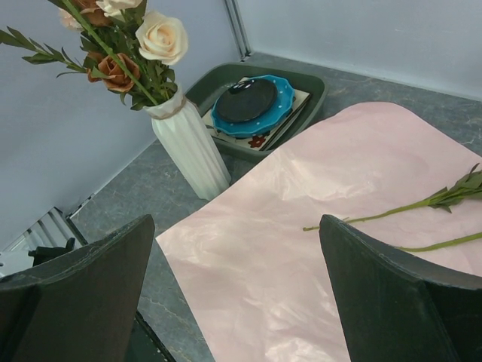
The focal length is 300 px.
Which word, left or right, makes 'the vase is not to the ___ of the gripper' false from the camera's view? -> Left.
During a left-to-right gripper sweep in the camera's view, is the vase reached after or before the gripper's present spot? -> Before.
